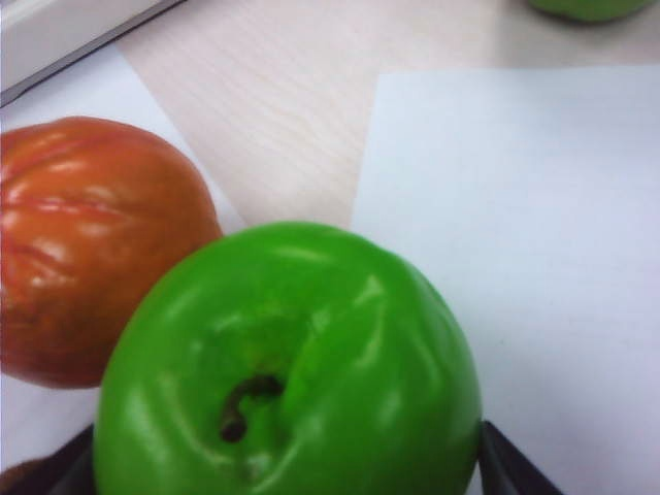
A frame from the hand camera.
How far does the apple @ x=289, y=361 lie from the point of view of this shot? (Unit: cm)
8.4
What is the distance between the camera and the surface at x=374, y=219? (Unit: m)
0.169
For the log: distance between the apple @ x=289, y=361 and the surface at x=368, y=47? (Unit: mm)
164
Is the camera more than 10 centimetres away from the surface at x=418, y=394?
No.
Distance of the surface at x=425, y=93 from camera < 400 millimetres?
Yes.
